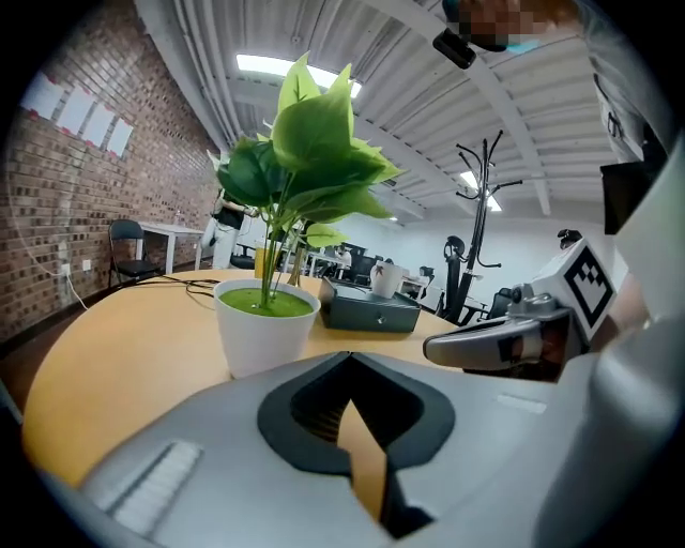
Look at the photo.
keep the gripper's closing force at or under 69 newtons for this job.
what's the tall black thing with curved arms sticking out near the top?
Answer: it's a coat rack.
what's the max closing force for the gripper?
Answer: 69 newtons
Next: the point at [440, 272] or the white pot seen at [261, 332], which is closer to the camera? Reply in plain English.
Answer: Comparing the point at [440, 272] and the white pot seen at [261, 332], the smaller distance from the camera belongs to the white pot seen at [261, 332].
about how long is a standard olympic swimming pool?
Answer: 50 meters
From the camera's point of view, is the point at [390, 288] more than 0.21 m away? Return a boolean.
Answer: true
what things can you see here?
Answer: there's a potted plant, a mug on a dark box, a round wooden table, a coat rack, some chairs, papers on the wall and a gripper.
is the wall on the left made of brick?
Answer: yes, the left wall is brick.
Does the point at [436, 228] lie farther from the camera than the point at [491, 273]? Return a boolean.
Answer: true
